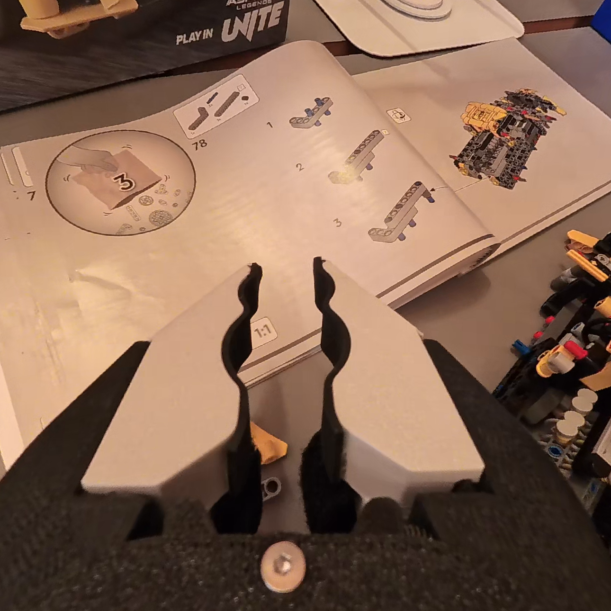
Query: Looking at this photo, what's the depth of the booklet located at (182,240)?
Result: 0.217 metres.
Query: Depth comparison between the spot at (3,93) and the spot at (414,497): which is farther?
Result: The spot at (3,93).
Query: Tell me how far into the scene the spot at (330,459) sits, measured from the camera.
Result: 0.078 metres.
Query: Is the spot at (131,30) or is the spot at (58,327) the farther one from the camera?
Result: The spot at (131,30).
Query: How much farther into the scene does the spot at (416,96) lie than the spot at (163,492)?
Result: 0.263 metres.
